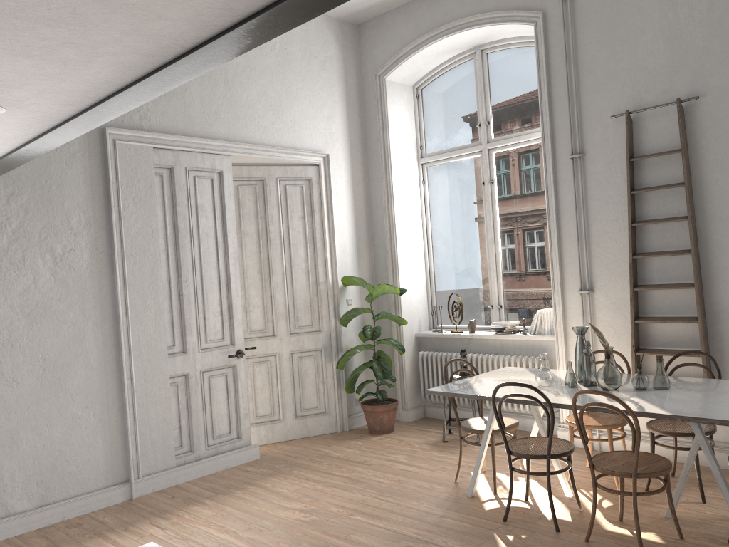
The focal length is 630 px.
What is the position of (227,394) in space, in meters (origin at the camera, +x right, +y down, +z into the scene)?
(-1.24, 1.05, 5.72)

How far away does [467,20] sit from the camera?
6048mm

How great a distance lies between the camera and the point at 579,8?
5312mm

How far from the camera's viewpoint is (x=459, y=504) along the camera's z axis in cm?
437

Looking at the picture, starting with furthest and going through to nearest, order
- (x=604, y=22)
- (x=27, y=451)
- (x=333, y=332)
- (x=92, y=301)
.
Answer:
(x=333, y=332) > (x=604, y=22) > (x=92, y=301) > (x=27, y=451)

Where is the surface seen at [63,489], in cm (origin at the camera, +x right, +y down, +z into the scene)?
(-221, 155, 463)

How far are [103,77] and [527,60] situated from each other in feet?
15.8

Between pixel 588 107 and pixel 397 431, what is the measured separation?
141 inches

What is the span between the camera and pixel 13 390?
4.42 m

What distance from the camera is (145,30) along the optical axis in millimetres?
2005

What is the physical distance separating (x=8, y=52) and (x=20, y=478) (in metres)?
3.40

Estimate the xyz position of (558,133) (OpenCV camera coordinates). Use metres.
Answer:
(1.69, -1.27, 5.50)

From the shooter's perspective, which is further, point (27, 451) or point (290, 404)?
point (290, 404)

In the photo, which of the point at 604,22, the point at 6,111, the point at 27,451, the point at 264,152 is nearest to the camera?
the point at 6,111

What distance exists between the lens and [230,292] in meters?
5.77

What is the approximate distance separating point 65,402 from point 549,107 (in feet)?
15.1

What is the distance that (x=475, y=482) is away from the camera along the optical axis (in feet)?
14.6

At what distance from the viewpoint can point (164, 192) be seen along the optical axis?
5346 millimetres

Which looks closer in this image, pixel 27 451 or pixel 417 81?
pixel 27 451

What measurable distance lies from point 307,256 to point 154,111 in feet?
6.81

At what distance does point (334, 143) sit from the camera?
266 inches

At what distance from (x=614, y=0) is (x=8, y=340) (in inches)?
208

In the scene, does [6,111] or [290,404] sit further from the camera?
[290,404]
